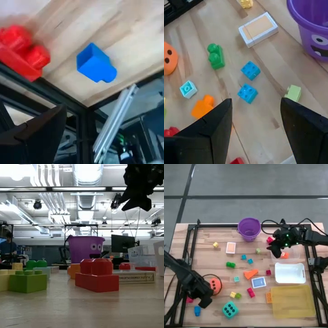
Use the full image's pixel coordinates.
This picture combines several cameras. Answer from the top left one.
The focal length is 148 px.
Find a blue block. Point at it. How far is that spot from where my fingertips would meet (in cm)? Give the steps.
Where the fingertips would meet: pixel (116, 109), depth ≈ 11.0 cm
Blue block: pixel (95, 69), depth ≈ 19.8 cm
Forward = object depth - fingertip depth = 19.8 - 11.0 = 8.8 cm
Right of the fingertips ≈ -1.9 cm
Down from the fingertips ≈ -3.7 cm
Total distance = √(forward² + right² + down²) = √(8.8² + (-1.9)² + (-3.7)²) = 9.7 cm
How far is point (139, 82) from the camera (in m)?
0.276
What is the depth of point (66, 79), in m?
0.244
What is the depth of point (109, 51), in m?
0.216
